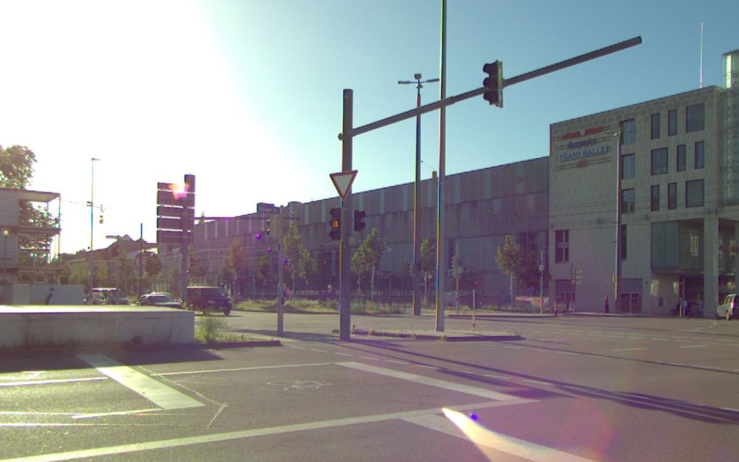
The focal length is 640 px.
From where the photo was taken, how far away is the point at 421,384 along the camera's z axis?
8800mm

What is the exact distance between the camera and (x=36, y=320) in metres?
11.5

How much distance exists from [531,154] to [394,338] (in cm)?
6703

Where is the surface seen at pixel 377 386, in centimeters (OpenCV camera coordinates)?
(10, 204, 864)

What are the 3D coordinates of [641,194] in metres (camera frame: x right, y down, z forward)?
(27.60, -3.43, 68.31)

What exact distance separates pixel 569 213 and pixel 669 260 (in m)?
12.0

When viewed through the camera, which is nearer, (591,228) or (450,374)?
(450,374)

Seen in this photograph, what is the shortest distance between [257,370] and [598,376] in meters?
5.42

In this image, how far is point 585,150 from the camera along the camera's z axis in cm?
7320

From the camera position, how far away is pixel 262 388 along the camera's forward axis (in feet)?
26.6

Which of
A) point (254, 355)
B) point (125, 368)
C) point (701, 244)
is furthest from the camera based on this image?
point (701, 244)

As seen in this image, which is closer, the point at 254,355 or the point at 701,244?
the point at 254,355

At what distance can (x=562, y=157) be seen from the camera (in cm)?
7539

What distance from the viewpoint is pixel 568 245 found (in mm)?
74006

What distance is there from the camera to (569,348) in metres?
14.8

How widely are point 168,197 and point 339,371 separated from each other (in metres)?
24.8

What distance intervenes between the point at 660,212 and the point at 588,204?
787 centimetres

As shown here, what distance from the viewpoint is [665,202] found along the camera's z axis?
66534 millimetres

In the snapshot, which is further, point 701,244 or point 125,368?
point 701,244

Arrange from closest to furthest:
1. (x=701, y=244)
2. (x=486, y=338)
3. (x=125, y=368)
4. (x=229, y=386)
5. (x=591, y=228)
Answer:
1. (x=229, y=386)
2. (x=125, y=368)
3. (x=486, y=338)
4. (x=701, y=244)
5. (x=591, y=228)

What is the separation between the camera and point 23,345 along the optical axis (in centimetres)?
1101

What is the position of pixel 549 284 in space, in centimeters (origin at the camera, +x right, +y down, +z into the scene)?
(2066, 603, 7529)

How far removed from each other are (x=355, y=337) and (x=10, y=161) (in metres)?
59.0
